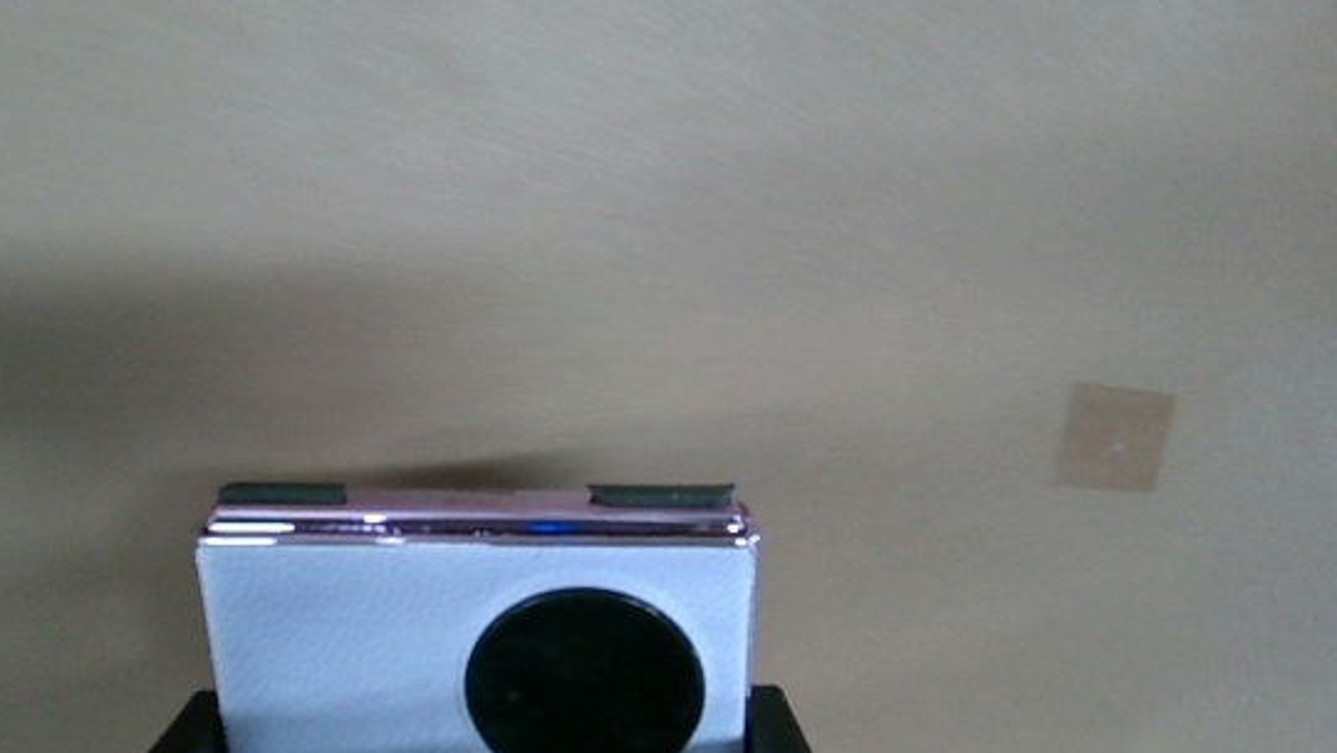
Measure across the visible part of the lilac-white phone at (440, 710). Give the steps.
Actual size ≈ 7.4 cm
Edge pixels: (221, 710), (744, 710)
Apparent size = 744 - 221 = 523 px
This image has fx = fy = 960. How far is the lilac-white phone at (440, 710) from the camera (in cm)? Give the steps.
Depth = focal length · actual size / apparent size = 960 · 7.4 / 523 = 13.6 cm
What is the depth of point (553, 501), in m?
0.134
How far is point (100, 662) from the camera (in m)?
0.172
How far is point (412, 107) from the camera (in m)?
0.172
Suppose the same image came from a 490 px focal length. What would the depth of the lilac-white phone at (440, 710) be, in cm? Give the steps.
Depth = focal length · actual size / apparent size = 490 · 7.4 / 523 = 6.9 cm
